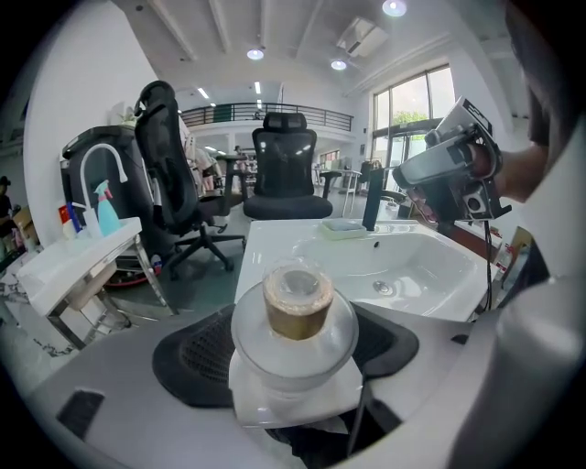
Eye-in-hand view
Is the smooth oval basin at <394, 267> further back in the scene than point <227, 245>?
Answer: No.
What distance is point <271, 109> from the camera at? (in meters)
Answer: 4.076m.
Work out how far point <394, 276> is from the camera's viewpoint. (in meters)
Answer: 0.381m.
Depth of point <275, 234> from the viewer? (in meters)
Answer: 0.340m.
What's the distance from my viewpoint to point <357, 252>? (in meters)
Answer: 0.358m.
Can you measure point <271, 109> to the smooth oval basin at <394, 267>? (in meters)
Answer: 6.193m.
